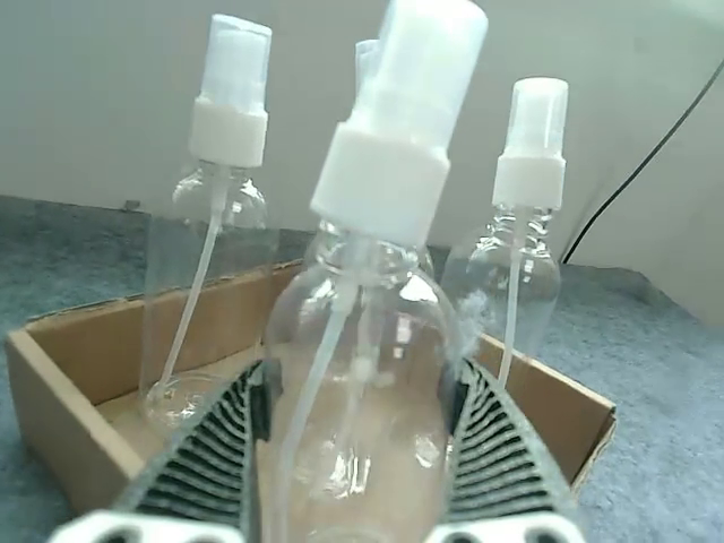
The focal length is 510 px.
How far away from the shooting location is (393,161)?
0.301 ft

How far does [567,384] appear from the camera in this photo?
0.674ft

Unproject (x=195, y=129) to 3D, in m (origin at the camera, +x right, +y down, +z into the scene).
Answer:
(-0.054, -0.043, 0.154)

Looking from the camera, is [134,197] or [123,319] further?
[134,197]

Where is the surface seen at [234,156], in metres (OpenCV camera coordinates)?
(-0.042, -0.035, 0.155)

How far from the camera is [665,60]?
17.38 inches

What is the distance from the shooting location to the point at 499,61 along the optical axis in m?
0.402

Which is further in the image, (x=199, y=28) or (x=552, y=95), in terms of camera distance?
(x=199, y=28)

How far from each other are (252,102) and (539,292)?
4.40 inches

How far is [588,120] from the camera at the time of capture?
0.449 meters

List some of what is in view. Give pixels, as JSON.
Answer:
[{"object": "bottle", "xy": [373, 328]}]

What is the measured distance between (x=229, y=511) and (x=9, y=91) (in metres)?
0.351

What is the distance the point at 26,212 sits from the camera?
329 millimetres

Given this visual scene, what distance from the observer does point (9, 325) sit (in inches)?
8.81

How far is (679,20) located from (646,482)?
1.268ft

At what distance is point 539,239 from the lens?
17.2 centimetres

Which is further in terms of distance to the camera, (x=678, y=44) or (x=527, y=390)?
(x=678, y=44)

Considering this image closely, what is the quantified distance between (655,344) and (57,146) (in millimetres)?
443
